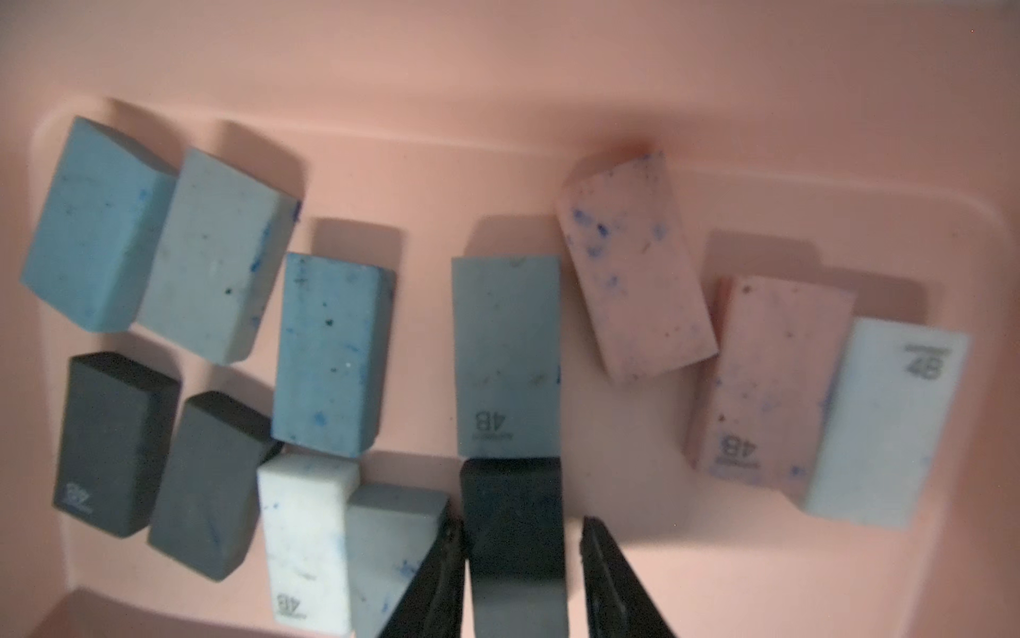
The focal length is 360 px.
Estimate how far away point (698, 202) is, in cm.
8.5
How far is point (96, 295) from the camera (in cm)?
9.2
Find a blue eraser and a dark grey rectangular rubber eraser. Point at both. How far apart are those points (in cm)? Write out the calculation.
Blue eraser: pixel (338, 295), depth ≈ 8.5 cm
Dark grey rectangular rubber eraser: pixel (207, 503), depth ≈ 9.7 cm
Gap across the image ≈ 6.6 cm
Depth gap = 9.7 − 8.5 = 1.2 cm
Total distance = √(gap across the image² + depth gap²) = √(6.6² + 1.2²) = 6.7 cm
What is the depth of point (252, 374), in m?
0.101
